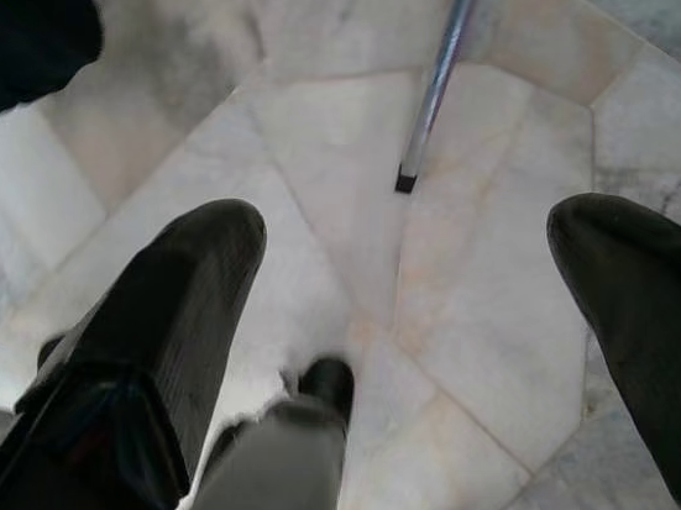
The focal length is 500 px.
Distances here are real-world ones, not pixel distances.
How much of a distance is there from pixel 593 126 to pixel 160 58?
0.587m

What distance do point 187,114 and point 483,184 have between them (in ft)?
1.333

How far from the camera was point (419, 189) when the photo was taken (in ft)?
2.167

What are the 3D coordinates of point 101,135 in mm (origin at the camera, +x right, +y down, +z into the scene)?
(-321, -161, 672)

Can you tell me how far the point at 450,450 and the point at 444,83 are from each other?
45.9 cm

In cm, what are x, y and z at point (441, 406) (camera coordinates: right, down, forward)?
(13.2, 19.8, 66.2)

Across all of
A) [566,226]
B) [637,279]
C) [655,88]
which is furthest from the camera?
[655,88]

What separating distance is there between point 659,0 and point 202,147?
64.0 cm

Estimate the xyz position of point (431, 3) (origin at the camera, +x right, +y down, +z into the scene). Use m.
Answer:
(0.122, -0.336, 0.657)

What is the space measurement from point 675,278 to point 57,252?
742mm

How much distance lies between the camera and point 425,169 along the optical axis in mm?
659

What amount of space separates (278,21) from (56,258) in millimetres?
436

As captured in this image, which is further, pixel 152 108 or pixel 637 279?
pixel 152 108

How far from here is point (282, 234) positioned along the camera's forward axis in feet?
2.189

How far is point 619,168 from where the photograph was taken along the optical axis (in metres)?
0.659

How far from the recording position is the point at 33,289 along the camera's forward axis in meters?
0.675

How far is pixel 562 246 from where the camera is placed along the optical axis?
9.8cm

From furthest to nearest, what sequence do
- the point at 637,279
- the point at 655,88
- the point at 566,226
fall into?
the point at 655,88 → the point at 566,226 → the point at 637,279

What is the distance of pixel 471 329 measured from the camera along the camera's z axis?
2.167 feet

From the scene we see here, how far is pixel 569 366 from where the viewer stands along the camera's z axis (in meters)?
0.659

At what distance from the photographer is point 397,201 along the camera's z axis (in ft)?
2.170

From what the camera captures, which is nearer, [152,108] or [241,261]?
[241,261]

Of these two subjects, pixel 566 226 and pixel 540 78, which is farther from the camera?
pixel 540 78
